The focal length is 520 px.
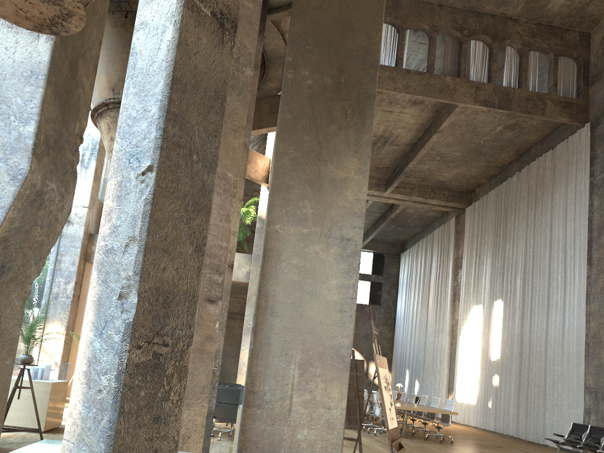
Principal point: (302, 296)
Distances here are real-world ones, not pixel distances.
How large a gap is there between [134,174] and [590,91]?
51.8 feet

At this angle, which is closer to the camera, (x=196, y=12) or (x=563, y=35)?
(x=196, y=12)

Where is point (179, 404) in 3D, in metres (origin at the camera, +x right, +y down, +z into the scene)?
(-0.48, 0.43, 2.04)

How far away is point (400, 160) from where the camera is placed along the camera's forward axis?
1910cm

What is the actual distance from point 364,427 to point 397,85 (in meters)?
9.15

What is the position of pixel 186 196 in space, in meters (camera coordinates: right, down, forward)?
(-0.46, -0.40, 2.07)

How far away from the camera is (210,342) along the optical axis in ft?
15.9

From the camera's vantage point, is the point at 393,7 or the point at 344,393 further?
the point at 393,7

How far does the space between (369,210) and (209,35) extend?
23.3 m

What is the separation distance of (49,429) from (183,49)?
7237 mm

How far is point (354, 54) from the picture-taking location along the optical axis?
19.9 feet

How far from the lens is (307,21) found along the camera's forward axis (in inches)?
239

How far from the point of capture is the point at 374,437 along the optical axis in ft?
38.2

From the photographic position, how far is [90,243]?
41.1ft

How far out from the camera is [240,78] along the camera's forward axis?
203 inches

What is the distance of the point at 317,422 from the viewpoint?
5457 mm

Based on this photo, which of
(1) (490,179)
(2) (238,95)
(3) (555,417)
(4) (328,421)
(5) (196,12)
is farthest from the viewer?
(1) (490,179)

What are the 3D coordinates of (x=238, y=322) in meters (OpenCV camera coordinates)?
(-3.51, 1.46, 28.69)

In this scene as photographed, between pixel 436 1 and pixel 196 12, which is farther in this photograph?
pixel 436 1

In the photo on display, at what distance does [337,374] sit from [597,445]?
7890mm

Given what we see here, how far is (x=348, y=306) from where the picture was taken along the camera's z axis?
18.6 feet

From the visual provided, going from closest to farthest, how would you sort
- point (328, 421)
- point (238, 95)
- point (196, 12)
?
point (196, 12), point (238, 95), point (328, 421)

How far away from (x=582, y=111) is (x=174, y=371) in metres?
15.6
